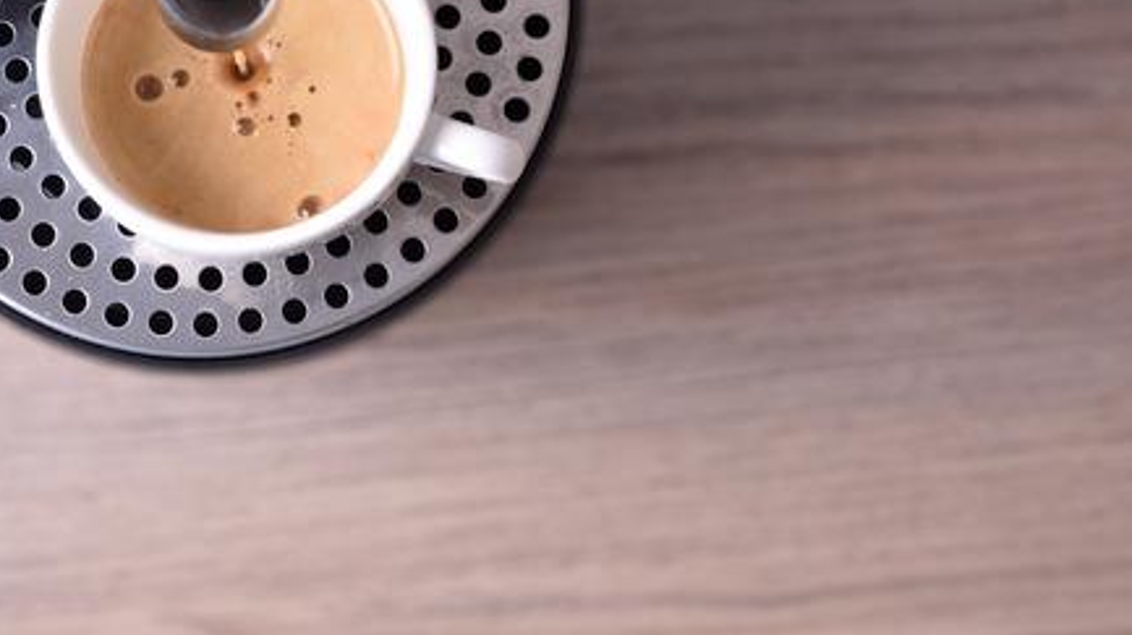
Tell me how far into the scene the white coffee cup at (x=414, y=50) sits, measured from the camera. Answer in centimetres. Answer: Depth: 49.6 centimetres.
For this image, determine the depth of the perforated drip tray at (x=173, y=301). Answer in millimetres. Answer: 505 millimetres or so.
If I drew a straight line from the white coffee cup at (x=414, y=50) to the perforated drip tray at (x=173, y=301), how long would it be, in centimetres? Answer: ~6.1 centimetres
